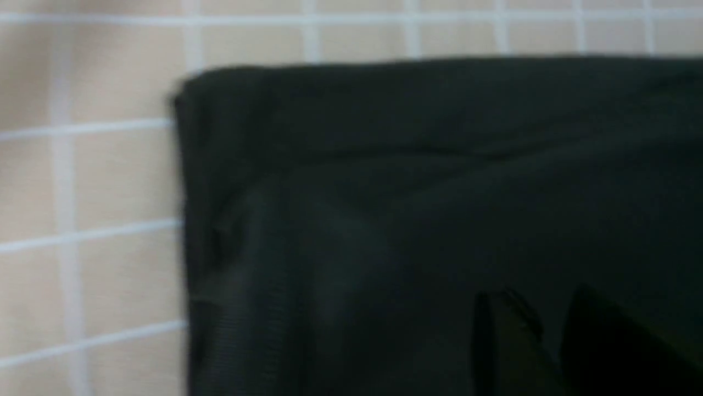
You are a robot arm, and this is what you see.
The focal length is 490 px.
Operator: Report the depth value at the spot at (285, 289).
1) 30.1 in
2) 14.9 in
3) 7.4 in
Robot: 3) 7.4 in
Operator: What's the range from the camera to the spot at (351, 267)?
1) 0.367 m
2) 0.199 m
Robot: 2) 0.199 m
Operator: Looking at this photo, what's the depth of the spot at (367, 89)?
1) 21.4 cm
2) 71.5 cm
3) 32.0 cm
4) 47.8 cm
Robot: 1) 21.4 cm
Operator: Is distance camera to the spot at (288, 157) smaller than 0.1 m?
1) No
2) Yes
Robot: 1) No
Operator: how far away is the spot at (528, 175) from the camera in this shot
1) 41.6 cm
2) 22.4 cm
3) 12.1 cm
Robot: 2) 22.4 cm
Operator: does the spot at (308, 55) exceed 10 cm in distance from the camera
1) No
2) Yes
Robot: 2) Yes
